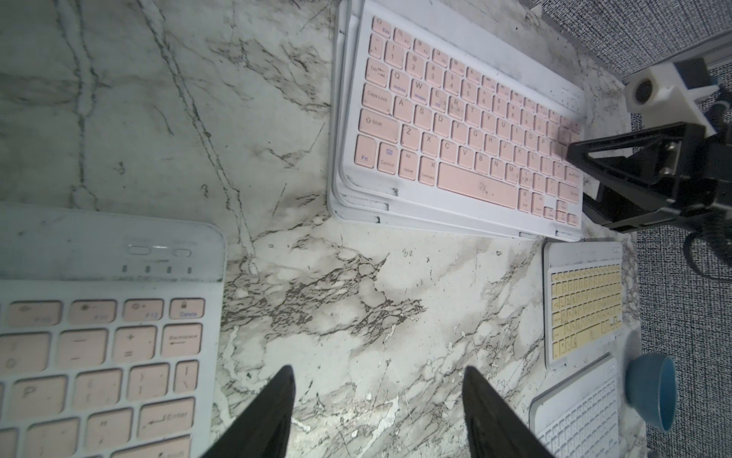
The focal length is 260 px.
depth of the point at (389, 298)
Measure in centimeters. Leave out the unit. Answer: 19.3
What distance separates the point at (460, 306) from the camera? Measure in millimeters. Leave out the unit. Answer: 234
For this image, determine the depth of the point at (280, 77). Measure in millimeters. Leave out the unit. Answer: 155
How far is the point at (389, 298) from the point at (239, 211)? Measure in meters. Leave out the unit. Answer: 0.116
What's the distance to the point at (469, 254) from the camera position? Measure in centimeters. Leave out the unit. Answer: 24.2
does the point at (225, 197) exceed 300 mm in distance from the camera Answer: no
